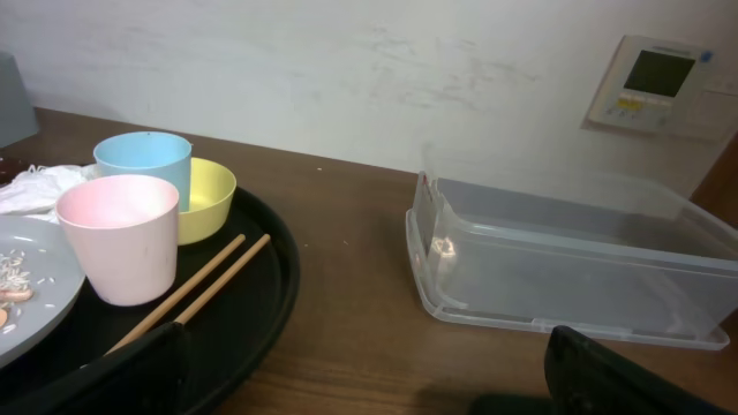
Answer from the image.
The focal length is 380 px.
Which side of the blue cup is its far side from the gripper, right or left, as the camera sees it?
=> left
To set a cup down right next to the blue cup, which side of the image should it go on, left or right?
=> left
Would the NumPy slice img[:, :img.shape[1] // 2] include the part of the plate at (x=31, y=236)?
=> yes
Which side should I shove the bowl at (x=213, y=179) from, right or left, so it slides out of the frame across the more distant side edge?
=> left
